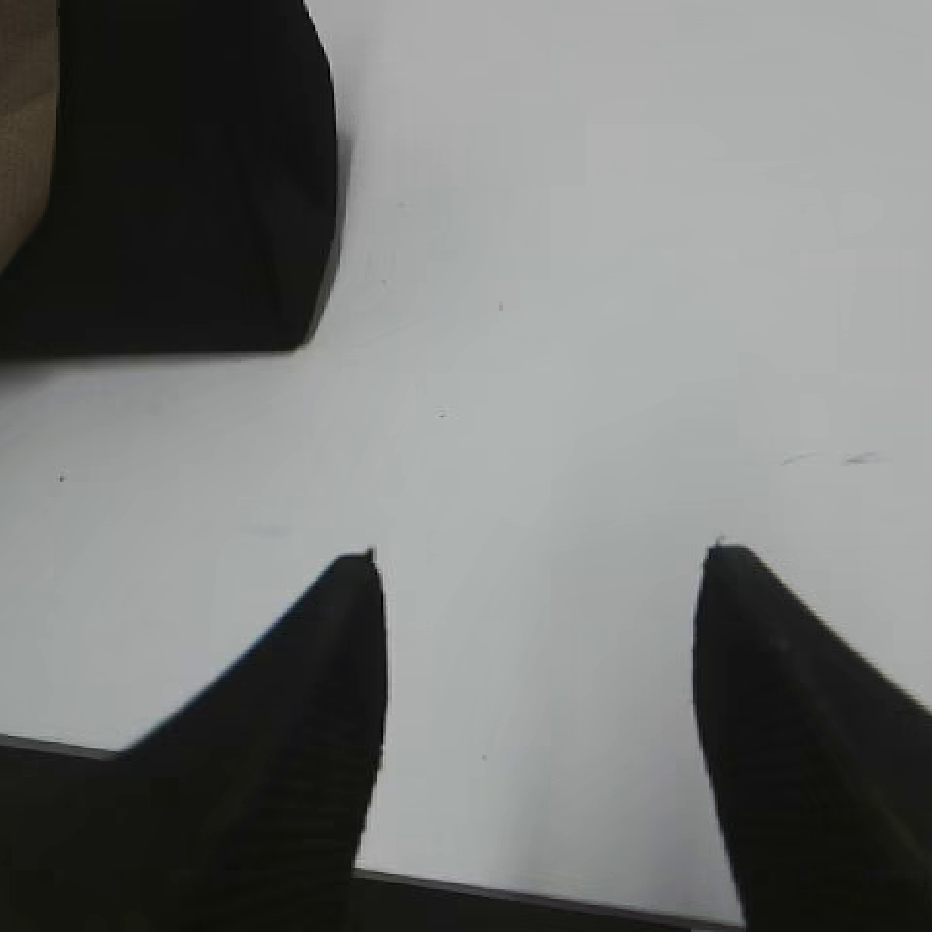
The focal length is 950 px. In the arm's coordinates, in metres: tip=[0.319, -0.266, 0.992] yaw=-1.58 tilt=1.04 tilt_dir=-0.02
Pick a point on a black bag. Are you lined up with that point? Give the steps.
Black bag: at (183, 237)
Going straight down, the gripper lands at: (527, 909)
Error right in the picture ≈ -0.132 m
Error up in the picture ≈ 0.226 m
Picture right, in the arm's axes = (cos(yaw), sin(yaw)) = (cos(-1.58), sin(-1.58)) = (-0.009, -1.000)
Picture up, in the arm's axes = (-sin(yaw), cos(yaw)) = (1.000, -0.009)
Move = error right × picture right + error up × picture up = -0.132 × (-0.009, -1.000) + 0.226 × (1.000, -0.009) = (0.227, 0.130) m
Goal = tip + move = (0.319, -0.266) + (0.227, 0.130) = (0.546, -0.136) m
Length of the move = √(0.227² + 0.130²) = 0.262 m
Lined up (within 0.02 m)? 0.262 ≥ 0.02, so no
